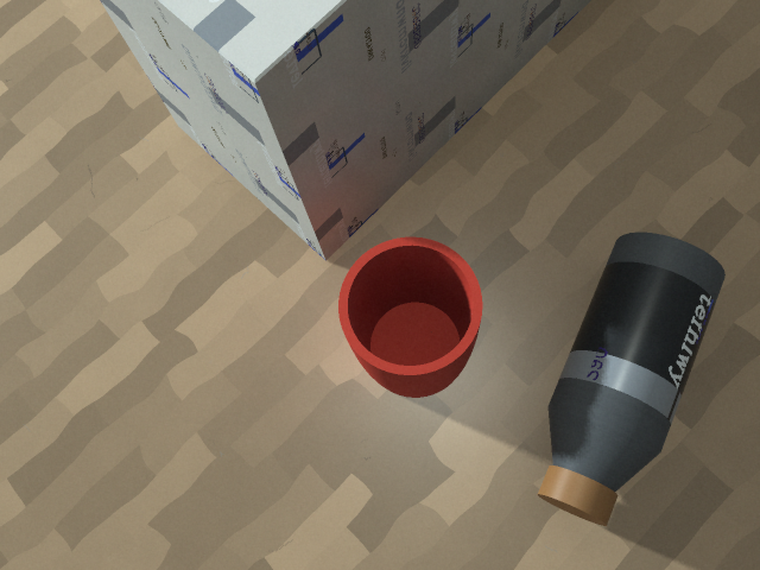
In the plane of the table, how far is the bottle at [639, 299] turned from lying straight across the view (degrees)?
65 degrees

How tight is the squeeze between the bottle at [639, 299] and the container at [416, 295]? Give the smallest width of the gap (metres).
0.039 m

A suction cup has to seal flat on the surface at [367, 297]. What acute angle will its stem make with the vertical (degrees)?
87 degrees

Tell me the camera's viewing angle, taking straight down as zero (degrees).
18 degrees

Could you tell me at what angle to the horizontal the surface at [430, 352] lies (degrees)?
0 degrees

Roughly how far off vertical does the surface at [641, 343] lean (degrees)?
88 degrees

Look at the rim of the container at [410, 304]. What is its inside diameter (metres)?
0.050 m

